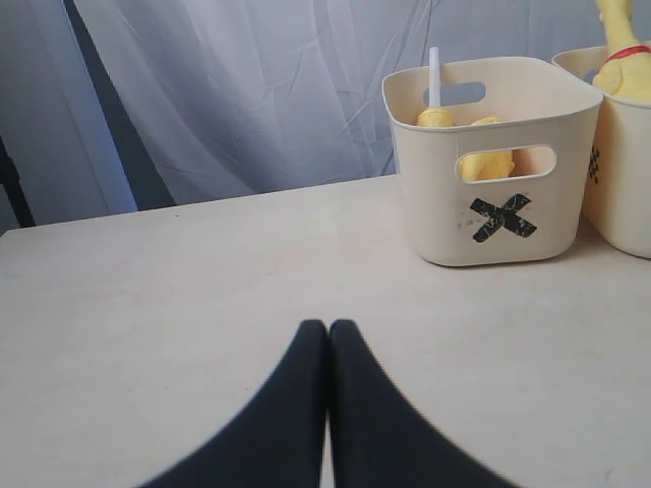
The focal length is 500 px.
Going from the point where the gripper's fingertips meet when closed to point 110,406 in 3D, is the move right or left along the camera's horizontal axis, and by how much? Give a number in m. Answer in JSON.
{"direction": "left", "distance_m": 0.165}

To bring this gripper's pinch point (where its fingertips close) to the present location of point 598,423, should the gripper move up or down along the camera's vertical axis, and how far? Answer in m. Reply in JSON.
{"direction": "down", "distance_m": 0.096}

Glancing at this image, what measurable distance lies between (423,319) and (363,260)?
0.364 feet

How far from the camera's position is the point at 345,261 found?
52.0 centimetres

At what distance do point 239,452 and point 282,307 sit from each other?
405 mm

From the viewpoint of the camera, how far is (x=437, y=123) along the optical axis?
21.91 inches

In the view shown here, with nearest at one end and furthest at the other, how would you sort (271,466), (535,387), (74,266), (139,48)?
(271,466)
(535,387)
(74,266)
(139,48)

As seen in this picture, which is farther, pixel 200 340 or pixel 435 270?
pixel 435 270

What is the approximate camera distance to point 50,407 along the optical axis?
39.3 centimetres

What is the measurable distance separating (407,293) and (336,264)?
0.293 feet

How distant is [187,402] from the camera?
0.379 meters

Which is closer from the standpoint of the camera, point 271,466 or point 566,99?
point 271,466

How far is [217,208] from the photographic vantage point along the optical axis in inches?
26.84

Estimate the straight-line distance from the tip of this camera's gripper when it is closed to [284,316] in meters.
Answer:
0.341

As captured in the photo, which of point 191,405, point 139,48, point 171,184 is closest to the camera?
point 191,405

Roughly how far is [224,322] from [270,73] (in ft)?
1.523

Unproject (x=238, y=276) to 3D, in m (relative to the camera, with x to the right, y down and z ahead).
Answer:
(-0.090, 0.057, 0.524)

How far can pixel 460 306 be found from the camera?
43.5 centimetres

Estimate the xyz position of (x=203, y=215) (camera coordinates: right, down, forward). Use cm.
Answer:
(-16.1, -0.8, 67.1)

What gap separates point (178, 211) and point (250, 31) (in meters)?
0.295

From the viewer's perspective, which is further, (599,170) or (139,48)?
(139,48)

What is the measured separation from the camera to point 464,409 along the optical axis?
0.341 metres

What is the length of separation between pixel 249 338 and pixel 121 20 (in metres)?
0.617

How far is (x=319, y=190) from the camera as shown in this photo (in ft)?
2.265

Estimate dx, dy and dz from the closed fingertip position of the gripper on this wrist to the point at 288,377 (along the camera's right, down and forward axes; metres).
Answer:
(-0.008, -0.005, -0.032)

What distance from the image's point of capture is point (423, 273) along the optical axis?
19.06 inches

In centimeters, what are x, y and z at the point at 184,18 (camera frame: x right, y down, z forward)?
(-21.3, -30.9, 77.0)
